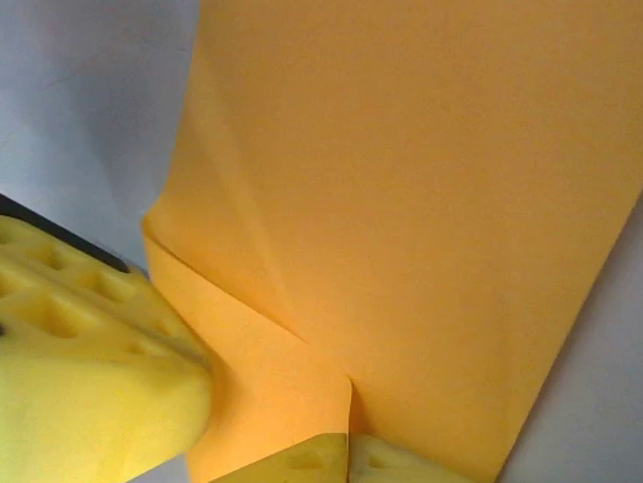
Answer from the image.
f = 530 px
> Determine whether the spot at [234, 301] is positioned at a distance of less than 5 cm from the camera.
nope
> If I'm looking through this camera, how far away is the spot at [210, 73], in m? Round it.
about 0.12 m
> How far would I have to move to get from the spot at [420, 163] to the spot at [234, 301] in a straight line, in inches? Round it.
about 2 in
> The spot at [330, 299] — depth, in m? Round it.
about 0.10 m
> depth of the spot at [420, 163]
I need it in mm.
about 84 mm
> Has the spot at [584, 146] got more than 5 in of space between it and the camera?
nope
